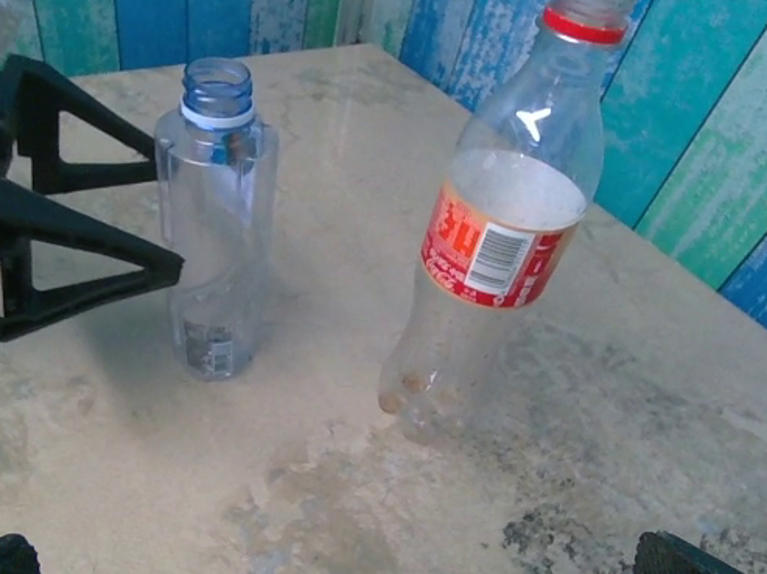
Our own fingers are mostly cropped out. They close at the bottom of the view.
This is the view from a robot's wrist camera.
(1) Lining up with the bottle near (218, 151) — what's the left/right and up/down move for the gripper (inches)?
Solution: left: 2.0 inches, up: 1.2 inches
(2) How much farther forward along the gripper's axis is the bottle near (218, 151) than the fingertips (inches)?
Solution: 8.1 inches
